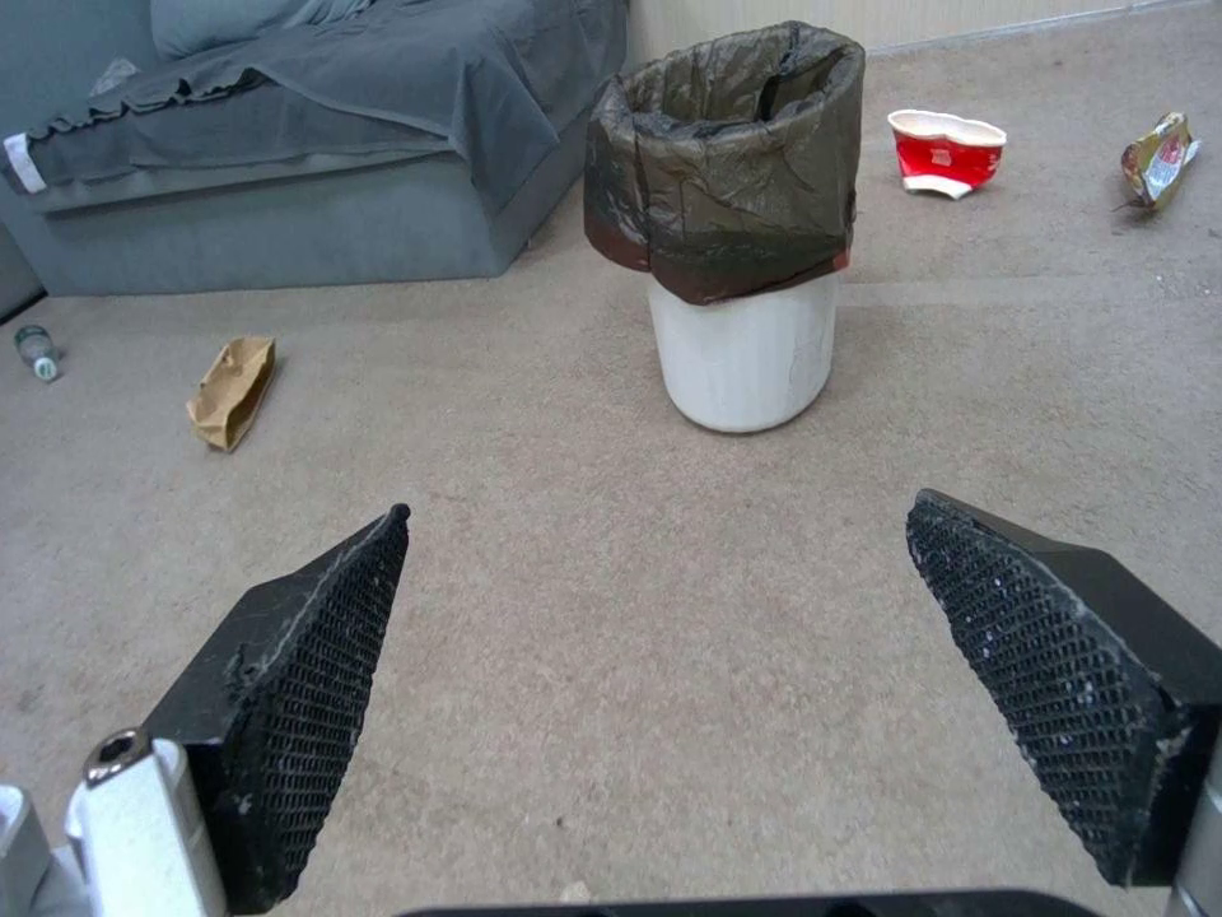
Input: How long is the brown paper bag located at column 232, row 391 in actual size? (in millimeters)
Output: I'd guess 191 millimeters.
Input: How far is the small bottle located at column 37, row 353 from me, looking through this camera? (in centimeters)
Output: It's roughly 130.4 centimeters from the lens.
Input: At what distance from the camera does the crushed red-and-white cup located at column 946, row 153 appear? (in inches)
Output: That's 37.0 inches.
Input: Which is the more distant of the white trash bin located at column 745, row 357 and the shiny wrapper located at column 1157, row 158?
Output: That would be the shiny wrapper.
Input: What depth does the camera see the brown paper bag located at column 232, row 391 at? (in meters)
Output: Estimated at 1.002 meters.
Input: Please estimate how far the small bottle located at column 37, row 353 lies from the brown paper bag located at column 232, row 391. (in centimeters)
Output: Somewhere around 68.0 centimeters.
